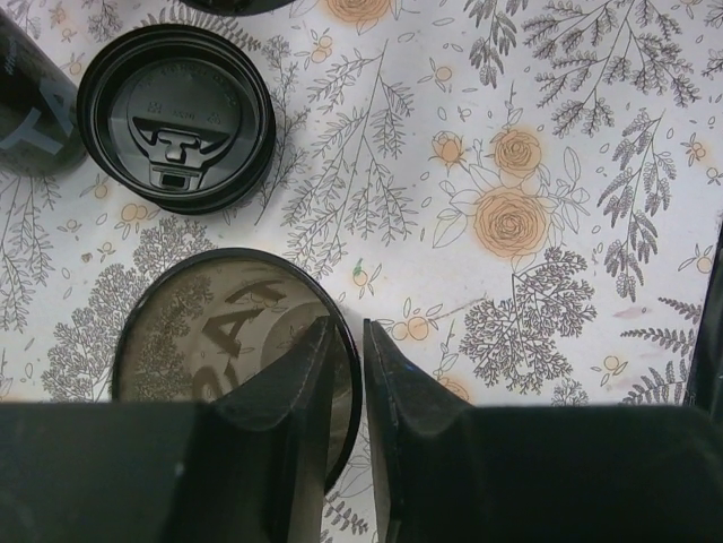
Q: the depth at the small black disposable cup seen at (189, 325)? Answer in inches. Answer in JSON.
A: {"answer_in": 6.0}
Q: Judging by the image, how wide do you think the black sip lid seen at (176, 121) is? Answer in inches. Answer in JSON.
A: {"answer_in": 3.9}
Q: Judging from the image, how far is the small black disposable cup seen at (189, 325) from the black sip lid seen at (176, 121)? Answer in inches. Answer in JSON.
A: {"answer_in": 5.2}
